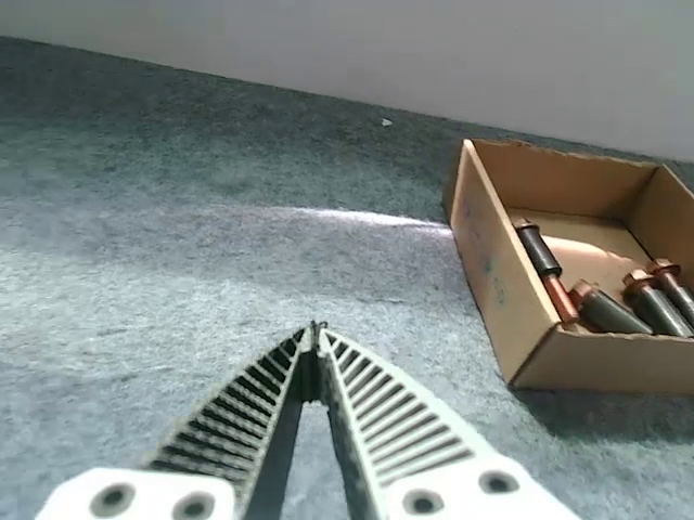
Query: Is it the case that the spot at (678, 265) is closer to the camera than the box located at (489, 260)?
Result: no
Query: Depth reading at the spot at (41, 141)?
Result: 318 millimeters
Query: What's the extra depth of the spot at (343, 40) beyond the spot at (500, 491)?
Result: 331 millimeters
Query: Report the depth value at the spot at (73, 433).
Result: 192 millimeters
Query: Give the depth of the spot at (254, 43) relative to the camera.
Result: 410 millimeters
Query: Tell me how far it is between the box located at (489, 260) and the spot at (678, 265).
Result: 138 millimeters
